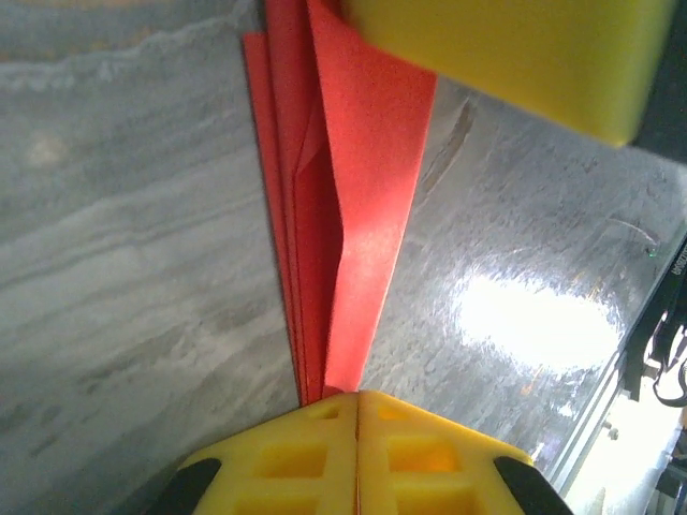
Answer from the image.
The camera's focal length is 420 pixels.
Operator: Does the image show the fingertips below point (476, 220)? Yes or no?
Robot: Yes.
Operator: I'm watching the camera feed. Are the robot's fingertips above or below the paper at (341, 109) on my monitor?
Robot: Below.
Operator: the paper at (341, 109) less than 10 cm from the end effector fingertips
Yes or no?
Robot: Yes.
